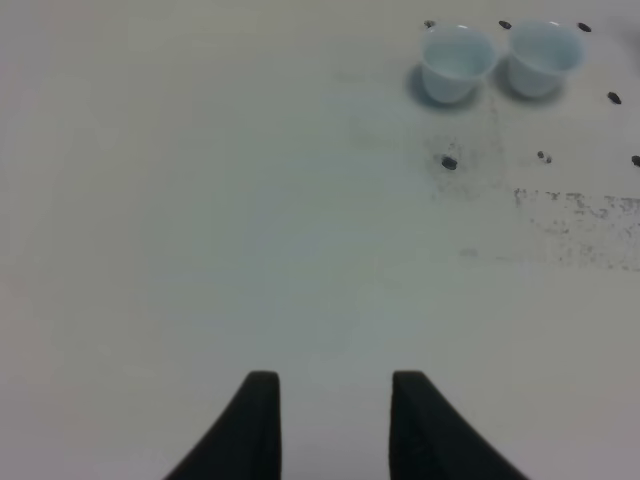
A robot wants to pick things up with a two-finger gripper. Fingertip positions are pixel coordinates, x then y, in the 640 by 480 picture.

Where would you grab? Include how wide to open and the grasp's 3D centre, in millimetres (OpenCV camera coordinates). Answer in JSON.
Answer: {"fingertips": [[486, 52], [583, 93]], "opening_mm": 81, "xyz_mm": [163, -134, 478]}

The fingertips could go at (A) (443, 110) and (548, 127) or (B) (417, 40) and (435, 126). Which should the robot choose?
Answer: B

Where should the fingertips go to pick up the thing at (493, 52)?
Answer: [[399, 63], [498, 94]]

